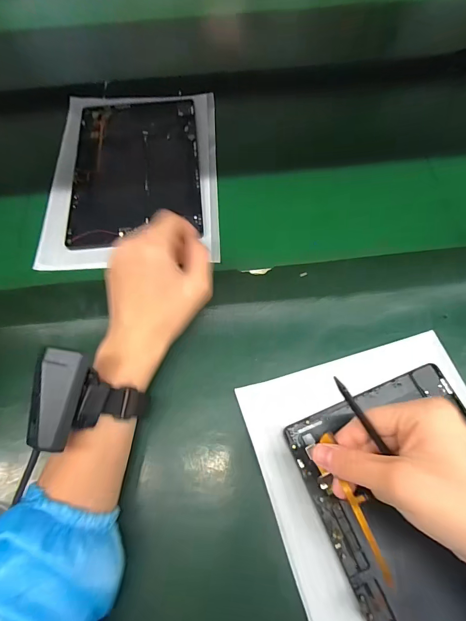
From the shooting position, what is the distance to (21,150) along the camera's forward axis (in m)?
1.016

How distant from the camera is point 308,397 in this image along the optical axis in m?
0.312

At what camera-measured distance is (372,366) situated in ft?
1.063

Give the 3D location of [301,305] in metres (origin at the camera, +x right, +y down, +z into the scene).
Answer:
(0.071, -0.005, 0.353)

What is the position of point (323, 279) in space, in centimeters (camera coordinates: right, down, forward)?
(9.4, -3.2, 35.8)

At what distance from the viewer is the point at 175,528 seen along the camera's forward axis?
0.936 ft

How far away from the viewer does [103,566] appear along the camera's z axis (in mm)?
239

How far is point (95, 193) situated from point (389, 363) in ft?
1.255

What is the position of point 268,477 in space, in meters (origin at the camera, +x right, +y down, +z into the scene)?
(0.029, 0.136, 0.281)

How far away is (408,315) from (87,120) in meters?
0.470

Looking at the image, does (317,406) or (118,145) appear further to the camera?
(118,145)

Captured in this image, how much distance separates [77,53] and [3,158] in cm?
42.9

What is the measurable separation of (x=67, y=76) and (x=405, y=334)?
3.984 ft

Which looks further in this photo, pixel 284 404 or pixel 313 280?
pixel 313 280

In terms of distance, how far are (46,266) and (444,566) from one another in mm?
455

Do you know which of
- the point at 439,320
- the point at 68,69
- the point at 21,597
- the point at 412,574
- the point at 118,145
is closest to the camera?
the point at 21,597

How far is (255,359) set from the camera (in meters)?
0.341

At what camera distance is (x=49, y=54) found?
3.188ft

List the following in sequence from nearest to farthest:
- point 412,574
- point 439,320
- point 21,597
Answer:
point 21,597, point 412,574, point 439,320

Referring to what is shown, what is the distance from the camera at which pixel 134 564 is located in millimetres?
266

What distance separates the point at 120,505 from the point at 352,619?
0.619ft

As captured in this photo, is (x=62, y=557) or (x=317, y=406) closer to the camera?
(x=62, y=557)

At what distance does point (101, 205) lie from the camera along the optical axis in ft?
1.352
